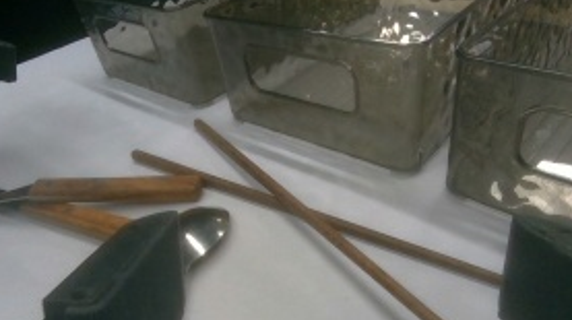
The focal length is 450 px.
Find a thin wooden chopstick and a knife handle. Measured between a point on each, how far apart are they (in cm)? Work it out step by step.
Thin wooden chopstick: at (153, 162), depth: about 29.2 cm
Knife handle: at (145, 188), depth: about 25.6 cm
Difference across the image: about 2.1 cm
Depth difference = 29.2 - 25.6 = 3.6 cm
Straight-line distance = sqrt(difference across the image^2 + depth difference^2) = sqrt(2.1^2 + 3.6^2) = 4.2 cm
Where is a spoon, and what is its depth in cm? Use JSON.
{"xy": [203, 219], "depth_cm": 24.4}
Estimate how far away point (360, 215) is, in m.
0.236
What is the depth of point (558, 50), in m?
0.305
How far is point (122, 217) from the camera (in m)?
0.245
